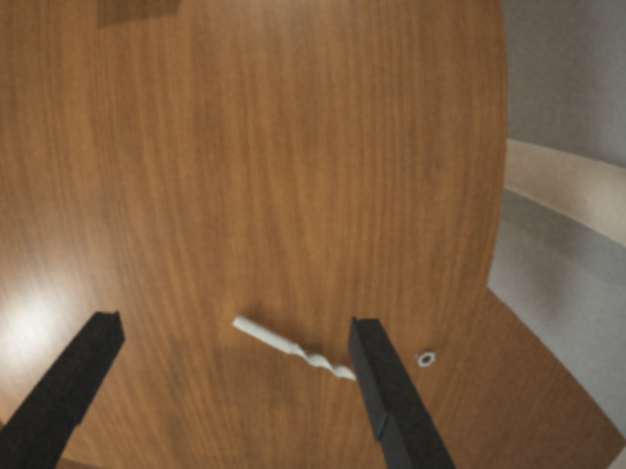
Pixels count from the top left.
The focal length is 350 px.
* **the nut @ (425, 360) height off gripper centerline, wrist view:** 107 mm down
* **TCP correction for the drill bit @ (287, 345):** 24 mm right and 81 mm down
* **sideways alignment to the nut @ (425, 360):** 131 mm right
